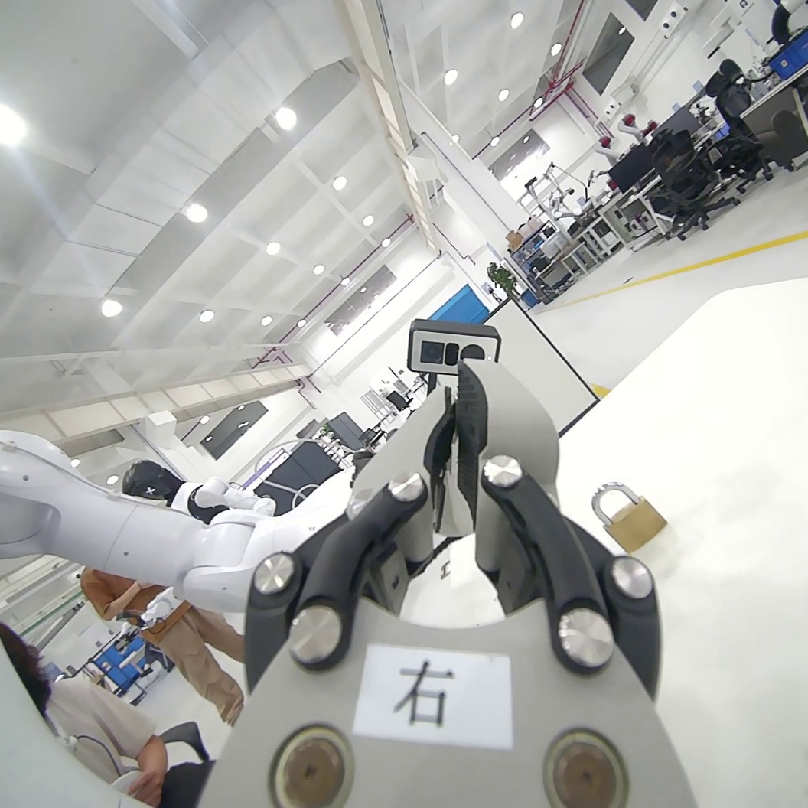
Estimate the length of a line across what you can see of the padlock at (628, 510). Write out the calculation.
Actual span: about 4.2 cm
Edges: (606, 531), (642, 497)
Apparent span = sqrt((642 - 606)^2 + (531 - 497)^2) = 50 px
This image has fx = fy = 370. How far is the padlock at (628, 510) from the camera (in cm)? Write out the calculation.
Depth = focal length * actual span / apparent span = 370 * 4.2 / 50 = 31.1 cm
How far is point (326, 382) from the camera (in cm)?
631.2
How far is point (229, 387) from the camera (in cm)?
625.7
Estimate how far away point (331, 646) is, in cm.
5.8
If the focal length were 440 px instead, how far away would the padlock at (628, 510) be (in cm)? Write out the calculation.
Depth = focal length * actual span / apparent span = 440 * 4.2 / 50 = 37.0 cm
